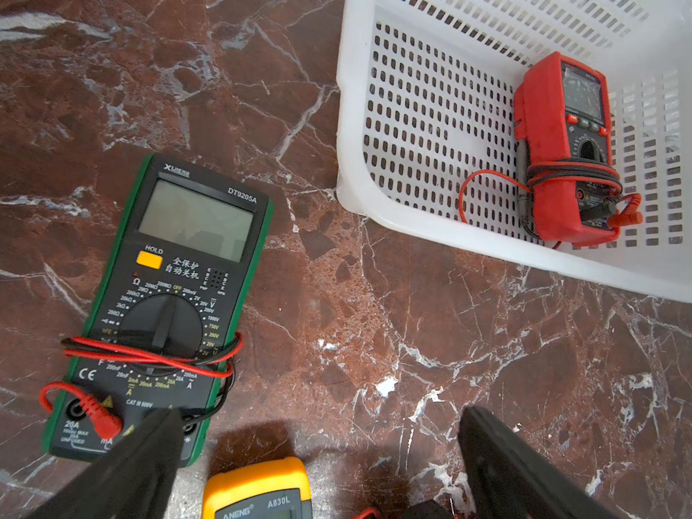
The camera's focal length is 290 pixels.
Is the right half of the image free of the red multimeter at 563,153? no
From the camera's perspective, should a hand pushing the red multimeter at 563,153 sideways away from the gripper start on its left or right side? left
